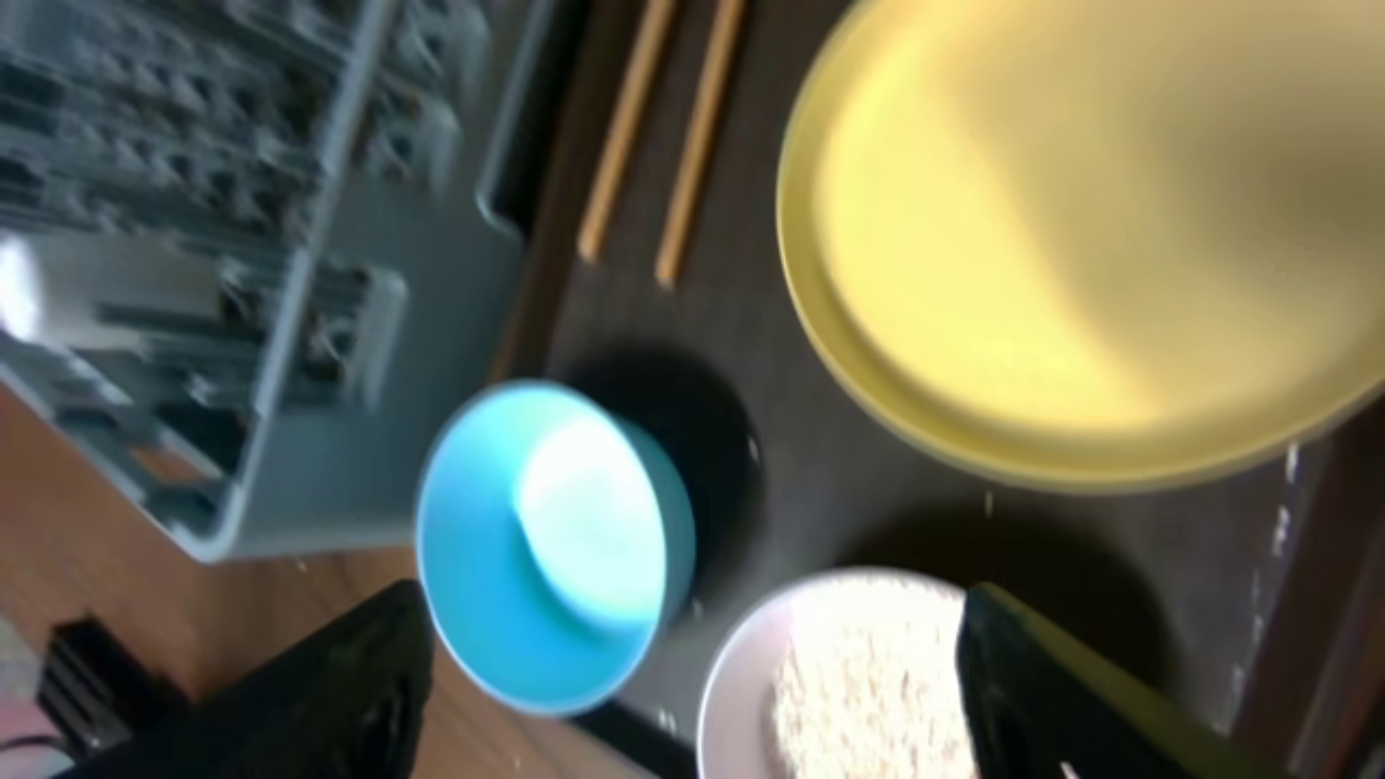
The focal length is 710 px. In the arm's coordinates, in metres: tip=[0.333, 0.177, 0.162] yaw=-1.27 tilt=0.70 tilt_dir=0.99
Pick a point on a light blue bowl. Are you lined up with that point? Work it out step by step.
Light blue bowl: pixel (555, 585)
Where the gripper would land if lowered straight down: (915, 528)
Offset right in the picture ≈ -0.155 m
Offset up in the picture ≈ -0.034 m
Picture right, in the arm's axes = (cos(yaw), sin(yaw)) = (cos(-1.27), sin(-1.27)) = (0.296, -0.955)
Picture up, in the arm's axes = (-sin(yaw), cos(yaw)) = (0.955, 0.296)
Move = offset right × picture right + offset up × picture up = -0.155 × (0.296, -0.955) + (-0.034) × (0.955, 0.296) = (-0.078, 0.138) m
New position = tip + move = (0.333, 0.177) + (-0.078, 0.138) = (0.255, 0.315) m
Distance to move = √((-0.078)² + 0.138²) = 0.159 m
Lined up (within 0.02 m)? 0.159 ≥ 0.02, so no
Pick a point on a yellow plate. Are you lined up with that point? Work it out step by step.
Yellow plate: pixel (1085, 169)
Where the gripper would land if lowered straight down: (915, 528)
Offset right in the picture ≈ 0.057 m
Offset up in the picture ≈ 0.115 m
Picture right, in the arm's axes = (cos(yaw), sin(yaw)) = (cos(-1.27), sin(-1.27)) = (0.296, -0.955)
Picture up, in the arm's axes = (-sin(yaw), cos(yaw)) = (0.955, 0.296)
Move = offset right × picture right + offset up × picture up = 0.057 × (0.296, -0.955) + 0.115 × (0.955, 0.296) = (0.127, -0.020) m
New position = tip + move = (0.333, 0.177) + (0.127, -0.020) = (0.460, 0.157) m
Distance to move = √(0.127² + (-0.020)²) = 0.129 m
Lined up (within 0.02 m)? 0.129 ≥ 0.02, so no
